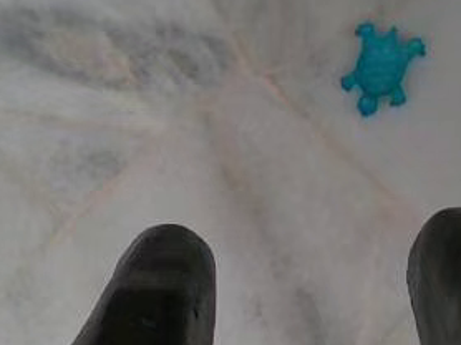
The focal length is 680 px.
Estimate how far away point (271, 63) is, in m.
0.695
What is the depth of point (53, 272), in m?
0.693
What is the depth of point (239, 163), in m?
0.687
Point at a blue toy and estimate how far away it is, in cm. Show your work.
Position in the image: (385, 58)
Opposite edges: (369, 115), (395, 28)
Size in pixels = √((395 − 369)² + (115 − 28)²) = 91 px
Real size ≈ 9.4 cm
Distance from the camera = focal length × real size ÷ size in pixels = 680 × 9.4 ÷ 91 = 70.2 cm
